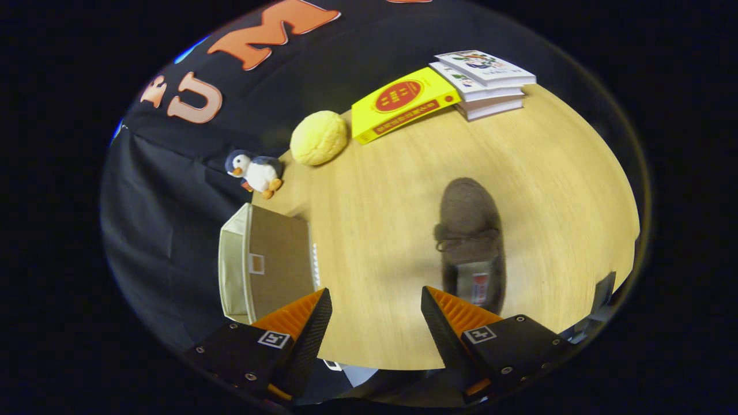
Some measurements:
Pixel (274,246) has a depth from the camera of 32.4 cm.
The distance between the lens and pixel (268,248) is 31.0 cm.
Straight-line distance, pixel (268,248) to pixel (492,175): 42.4 cm.
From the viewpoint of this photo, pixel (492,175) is 26.8 cm away.
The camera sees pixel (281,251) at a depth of 33.5 cm.
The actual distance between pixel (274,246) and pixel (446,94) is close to 48.3 cm.
